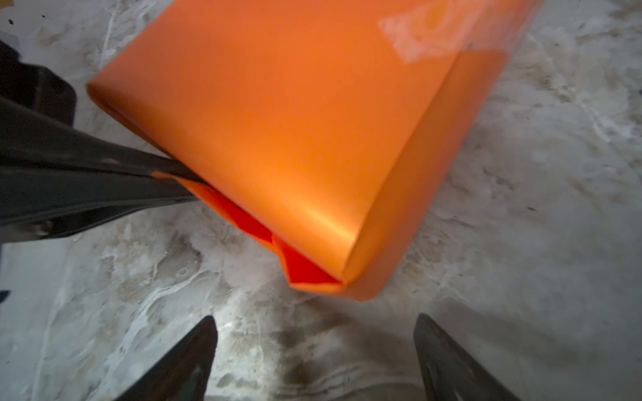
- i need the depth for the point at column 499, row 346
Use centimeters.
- Looks like 9.6 cm.
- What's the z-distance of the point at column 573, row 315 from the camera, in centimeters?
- That's 9.3 cm.
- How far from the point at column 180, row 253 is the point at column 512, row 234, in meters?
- I'd say 0.193 m.
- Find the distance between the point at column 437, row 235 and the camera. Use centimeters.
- It's 11.6 cm away.
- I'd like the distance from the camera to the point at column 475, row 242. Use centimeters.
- Somewhere near 11.1 cm.
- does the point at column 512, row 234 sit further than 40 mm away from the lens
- Yes.
